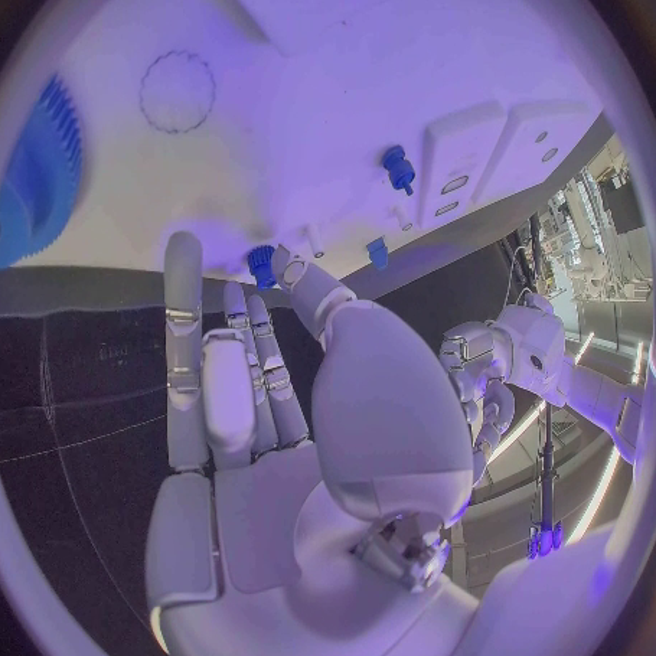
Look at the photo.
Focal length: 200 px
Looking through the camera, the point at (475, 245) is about 42.6 cm away.
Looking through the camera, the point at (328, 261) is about 20.7 cm away.
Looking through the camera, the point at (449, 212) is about 17.7 cm away.
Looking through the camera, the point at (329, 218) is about 13.2 cm away.
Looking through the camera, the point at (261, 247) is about 12.7 cm away.
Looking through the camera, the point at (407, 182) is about 9.3 cm away.
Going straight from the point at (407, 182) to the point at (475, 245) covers 49.8 cm.
